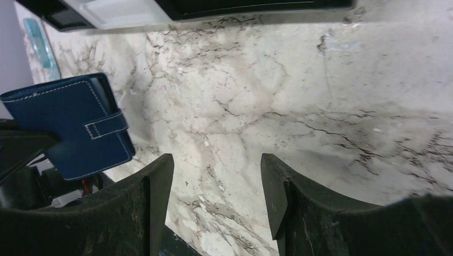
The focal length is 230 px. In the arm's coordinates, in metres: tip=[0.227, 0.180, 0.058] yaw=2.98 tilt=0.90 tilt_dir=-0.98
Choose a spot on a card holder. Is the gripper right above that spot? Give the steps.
Card holder: pixel (69, 125)
Going straight down, the gripper lands at: (257, 140)
Offset right in the image ≈ -0.149 m
Offset up in the image ≈ 0.005 m
Image right, in the arm's axes = (cos(yaw), sin(yaw)) = (cos(2.98), sin(2.98)) = (-0.987, 0.161)
Image up, in the arm's axes = (-sin(yaw), cos(yaw)) = (-0.161, -0.987)
Move = offset right × image right + offset up × image up = -0.149 × (-0.987, 0.161) + 0.005 × (-0.161, -0.987) = (0.146, -0.029) m
Target = tip + move = (0.227, 0.180) + (0.146, -0.029) = (0.373, 0.151) m
Distance to move = √(0.146² + (-0.029)²) = 0.149 m
Lined up (within 0.02 m)? 0.149 ≥ 0.02, so no
